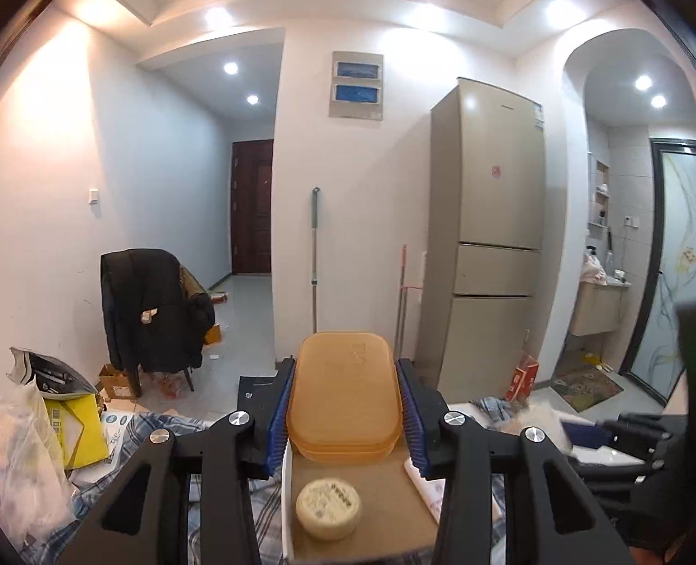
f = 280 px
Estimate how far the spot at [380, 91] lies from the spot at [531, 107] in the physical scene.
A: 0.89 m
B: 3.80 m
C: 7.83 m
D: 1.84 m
A
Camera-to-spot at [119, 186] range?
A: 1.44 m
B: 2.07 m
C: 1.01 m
A
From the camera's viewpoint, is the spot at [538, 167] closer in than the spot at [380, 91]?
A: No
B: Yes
B
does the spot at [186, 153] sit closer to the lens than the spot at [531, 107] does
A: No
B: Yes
A
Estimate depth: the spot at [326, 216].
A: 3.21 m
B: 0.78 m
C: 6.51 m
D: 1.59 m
D
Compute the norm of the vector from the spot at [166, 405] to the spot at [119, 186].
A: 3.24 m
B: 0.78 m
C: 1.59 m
C
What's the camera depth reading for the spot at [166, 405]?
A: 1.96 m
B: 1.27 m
B
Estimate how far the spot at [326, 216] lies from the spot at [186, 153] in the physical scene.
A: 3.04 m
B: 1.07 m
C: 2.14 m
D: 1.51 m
C
